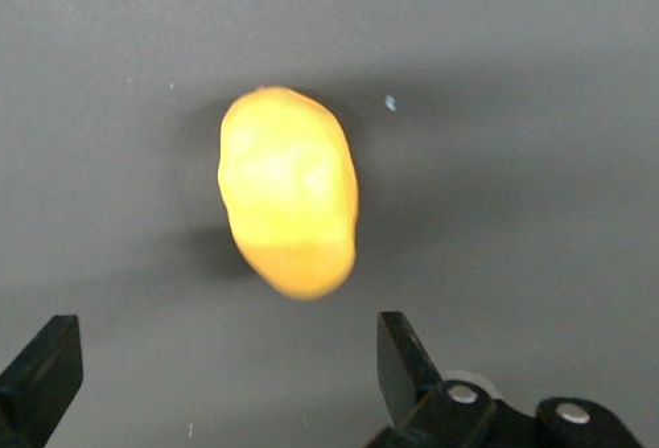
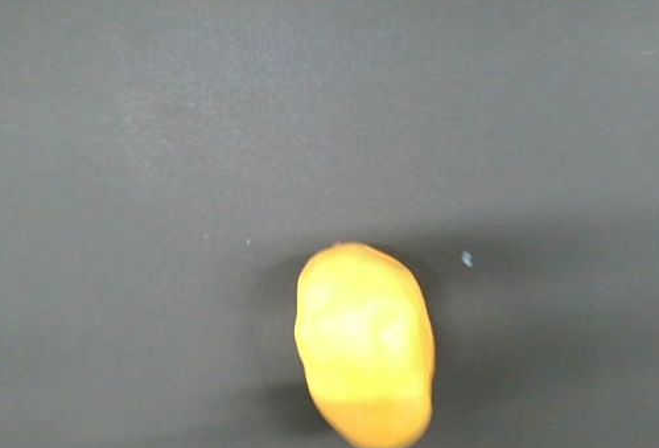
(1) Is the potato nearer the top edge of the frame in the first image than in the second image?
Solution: yes
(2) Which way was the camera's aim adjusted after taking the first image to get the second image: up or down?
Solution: up
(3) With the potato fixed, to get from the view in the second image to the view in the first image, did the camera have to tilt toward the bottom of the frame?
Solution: yes
